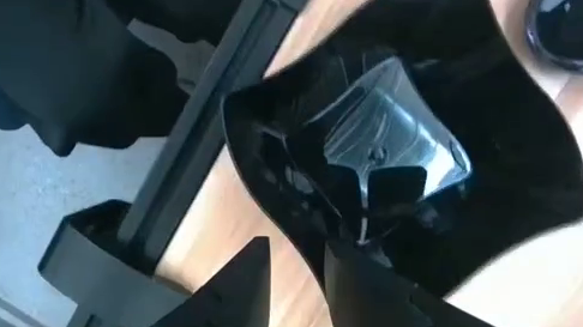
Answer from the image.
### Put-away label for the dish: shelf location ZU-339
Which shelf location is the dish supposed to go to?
The dish should go to shelf location ZU-339.

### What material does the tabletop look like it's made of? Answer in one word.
Wood

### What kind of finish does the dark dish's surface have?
Glossy and reflective

### Measure how far the wavy square plate at pixel (418, 149) and pixel (406, 169) are from each other. (Unit: mm) A rough figure will do. Answer in a sentence.
Going straight from the wavy square plate at pixel (418, 149) to pixel (406, 169) covers 8 millimeters.

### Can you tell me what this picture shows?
A glossy black square dish with wavy edges sits on a light wooden surface, with dark gripper fingers at the bottom edge and a dark frame beside it.

